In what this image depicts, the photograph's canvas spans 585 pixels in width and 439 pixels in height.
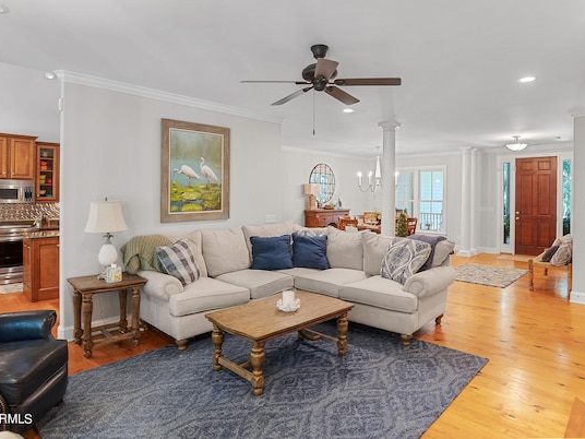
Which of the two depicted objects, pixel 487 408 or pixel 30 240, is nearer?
pixel 487 408

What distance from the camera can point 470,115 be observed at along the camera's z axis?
5.36m

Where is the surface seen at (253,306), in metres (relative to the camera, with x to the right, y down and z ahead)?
(-0.33, 0.74, 3.28)

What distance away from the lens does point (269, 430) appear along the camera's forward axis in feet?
7.42

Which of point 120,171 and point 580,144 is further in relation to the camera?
point 580,144

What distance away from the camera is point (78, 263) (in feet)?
12.5

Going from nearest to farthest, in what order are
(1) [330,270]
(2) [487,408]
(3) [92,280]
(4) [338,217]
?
(2) [487,408] → (3) [92,280] → (1) [330,270] → (4) [338,217]

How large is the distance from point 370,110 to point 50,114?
461 cm

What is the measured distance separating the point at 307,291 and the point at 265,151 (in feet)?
7.25

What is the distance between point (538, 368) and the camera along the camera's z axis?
3096 mm

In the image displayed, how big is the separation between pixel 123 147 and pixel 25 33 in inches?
54.6

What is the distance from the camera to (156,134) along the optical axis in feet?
14.1

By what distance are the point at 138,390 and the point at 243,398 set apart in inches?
30.6

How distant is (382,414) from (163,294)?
83.1 inches

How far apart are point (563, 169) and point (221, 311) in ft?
27.4

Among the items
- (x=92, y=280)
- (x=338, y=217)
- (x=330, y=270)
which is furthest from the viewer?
(x=338, y=217)

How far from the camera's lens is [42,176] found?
664 cm

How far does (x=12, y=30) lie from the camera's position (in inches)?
109

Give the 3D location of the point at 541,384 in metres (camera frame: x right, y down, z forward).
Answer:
(1.86, 1.23, 2.82)

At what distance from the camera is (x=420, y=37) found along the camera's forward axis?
9.15 feet

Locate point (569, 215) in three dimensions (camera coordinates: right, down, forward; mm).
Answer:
(5948, -81, 8123)

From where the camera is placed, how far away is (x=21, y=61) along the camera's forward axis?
341 centimetres

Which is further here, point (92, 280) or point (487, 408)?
point (92, 280)
